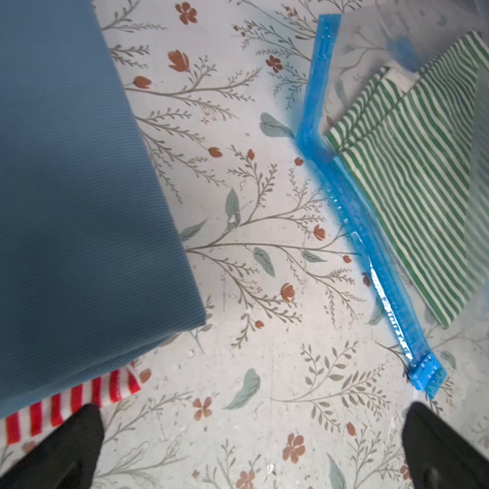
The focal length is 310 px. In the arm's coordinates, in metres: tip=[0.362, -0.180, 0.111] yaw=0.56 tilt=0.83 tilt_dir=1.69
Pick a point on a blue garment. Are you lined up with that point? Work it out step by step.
Blue garment: at (2, 274)
Going straight down, the gripper lands at: (182, 379)
Error right in the image ≈ -0.081 m
Error up in the image ≈ 0.045 m
Image right, in the arm's axes = (cos(yaw), sin(yaw)) = (cos(0.56), sin(0.56)) = (0.847, 0.531)
Image up, in the arm's axes = (-sin(yaw), cos(yaw)) = (-0.531, 0.847)
Move = error right × image right + error up × image up = -0.081 × (0.847, 0.531) + 0.045 × (-0.531, 0.847) = (-0.093, -0.005) m
Target = tip + move = (0.362, -0.180) + (-0.093, -0.005) = (0.269, -0.185) m
Length of the move = √((-0.093)² + (-0.005)²) = 0.093 m
Lined up (within 0.02 m)? 0.093 ≥ 0.02, so no
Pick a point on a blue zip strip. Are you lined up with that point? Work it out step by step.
Blue zip strip: at (426, 372)
Going straight down, the gripper lands at: (182, 379)
Error right in the image ≈ 0.200 m
Error up in the image ≈ -0.006 m, after correcting for the viewing angle (in raw pixels, the point is above the landing spot)
Image right, in the arm's axes = (cos(yaw), sin(yaw)) = (cos(0.56), sin(0.56)) = (0.847, 0.531)
Image up, in the arm's axes = (-sin(yaw), cos(yaw)) = (-0.531, 0.847)
Move = error right × image right + error up × image up = 0.200 × (0.847, 0.531) + (-0.006) × (-0.531, 0.847) = (0.173, 0.101) m
Target = tip + move = (0.362, -0.180) + (0.173, 0.101) = (0.535, -0.079) m
Length of the move = √(0.173² + 0.101²) = 0.200 m
Lined up (within 0.02 m)? 0.200 ≥ 0.02, so no
